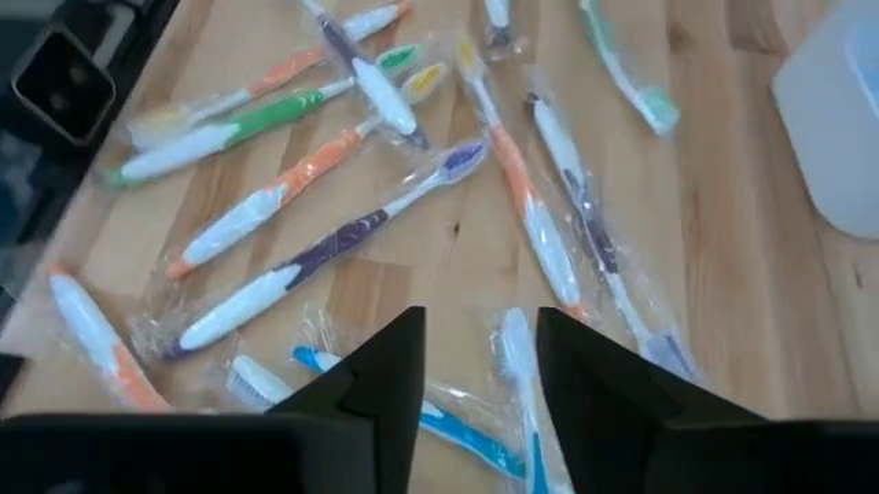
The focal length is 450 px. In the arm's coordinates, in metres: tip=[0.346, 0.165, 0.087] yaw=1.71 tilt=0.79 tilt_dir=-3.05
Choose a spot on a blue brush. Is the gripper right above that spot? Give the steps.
Blue brush: at (460, 428)
Going straight down, the gripper lands at: (452, 382)
Offset right in the image ≈ 0.003 m
Offset up in the image ≈ -0.020 m
Image right, in the arm's axes = (cos(yaw), sin(yaw)) = (cos(1.71), sin(1.71)) = (-0.139, 0.990)
Image up, in the arm's axes = (-sin(yaw), cos(yaw)) = (-0.990, -0.139)
Move = offset right × image right + offset up × image up = 0.003 × (-0.139, 0.990) + (-0.020) × (-0.990, -0.139) = (0.019, 0.006) m
New position = tip + move = (0.346, 0.165) + (0.019, 0.006) = (0.365, 0.171) m
Length of the move = √(0.019² + 0.006²) = 0.01992 m
Lined up (within 0.02 m)? 0.01992 < 0.02, so yes
